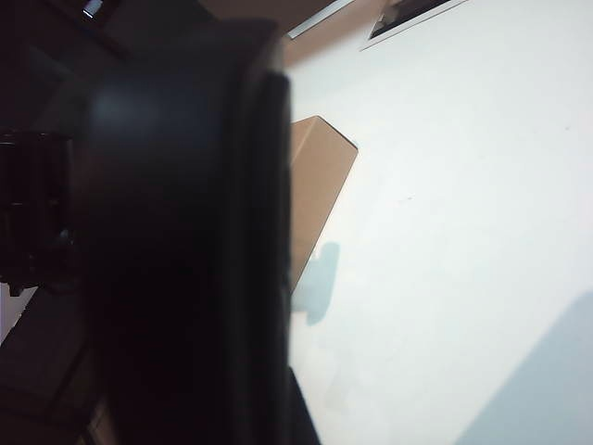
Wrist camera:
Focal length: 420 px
Give me the direct distance from the point at <466, 389> to the point at <514, 16>. [meters] Return JSON.
=> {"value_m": 0.336}
How far is the point at <473, 34> from me, looking through this camera? [meters] Return JSON.
=> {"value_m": 0.424}
Could you estimate how far the point at <411, 196> is from the camera? [meters] Return JSON.
=> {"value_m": 0.370}
